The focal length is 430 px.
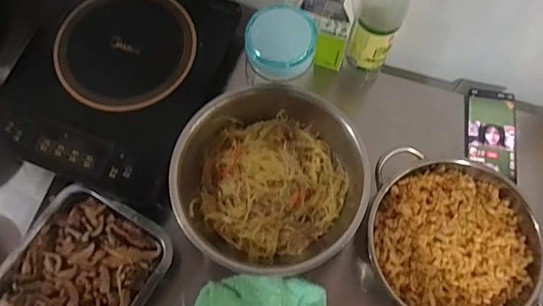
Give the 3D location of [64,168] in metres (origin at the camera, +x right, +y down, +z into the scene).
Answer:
(-0.292, 0.022, 0.611)

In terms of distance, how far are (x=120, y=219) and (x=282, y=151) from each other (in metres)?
0.245

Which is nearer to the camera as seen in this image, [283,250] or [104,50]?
[283,250]

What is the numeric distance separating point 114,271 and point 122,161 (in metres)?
0.149

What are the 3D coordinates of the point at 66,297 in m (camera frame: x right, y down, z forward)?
(-0.263, 0.186, 0.555)

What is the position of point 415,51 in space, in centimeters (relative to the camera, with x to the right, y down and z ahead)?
(23.2, -16.3, 69.6)

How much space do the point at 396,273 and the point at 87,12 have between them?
1.951ft

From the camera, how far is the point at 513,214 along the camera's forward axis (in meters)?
0.591

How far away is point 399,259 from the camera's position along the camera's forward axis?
0.556 metres

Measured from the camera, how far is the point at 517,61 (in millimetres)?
651

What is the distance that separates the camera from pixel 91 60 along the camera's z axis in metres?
0.653

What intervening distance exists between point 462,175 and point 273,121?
0.278 meters

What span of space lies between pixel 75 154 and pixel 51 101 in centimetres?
9.5

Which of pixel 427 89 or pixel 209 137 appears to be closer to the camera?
pixel 209 137

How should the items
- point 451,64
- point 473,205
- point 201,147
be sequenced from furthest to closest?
point 451,64 → point 201,147 → point 473,205

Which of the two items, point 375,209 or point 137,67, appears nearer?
point 375,209

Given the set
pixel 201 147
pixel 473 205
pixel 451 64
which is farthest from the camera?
pixel 451 64

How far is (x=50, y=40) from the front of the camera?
0.666 m

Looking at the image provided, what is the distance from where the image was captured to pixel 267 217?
0.581m

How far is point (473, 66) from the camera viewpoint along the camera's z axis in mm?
690

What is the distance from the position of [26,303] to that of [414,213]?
52.1cm

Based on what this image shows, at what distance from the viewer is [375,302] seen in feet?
2.083

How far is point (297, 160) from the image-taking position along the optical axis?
0.593 meters
